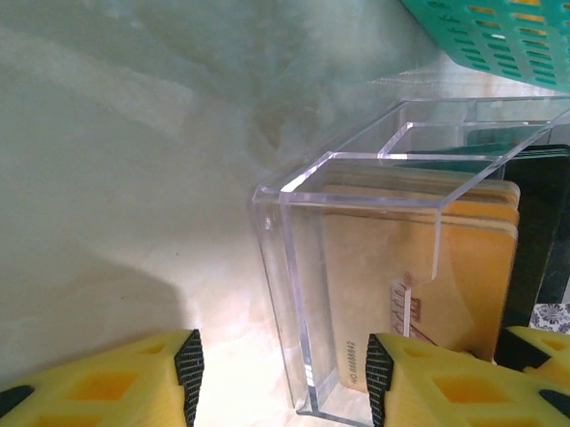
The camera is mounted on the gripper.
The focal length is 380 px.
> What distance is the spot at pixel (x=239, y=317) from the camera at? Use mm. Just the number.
115
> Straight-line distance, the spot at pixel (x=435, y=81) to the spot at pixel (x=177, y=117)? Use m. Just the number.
0.152
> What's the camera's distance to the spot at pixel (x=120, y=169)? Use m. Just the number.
0.075
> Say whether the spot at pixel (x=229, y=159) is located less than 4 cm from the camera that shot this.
no
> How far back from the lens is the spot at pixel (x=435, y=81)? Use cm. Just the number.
18.9
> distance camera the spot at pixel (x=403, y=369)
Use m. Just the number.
0.070
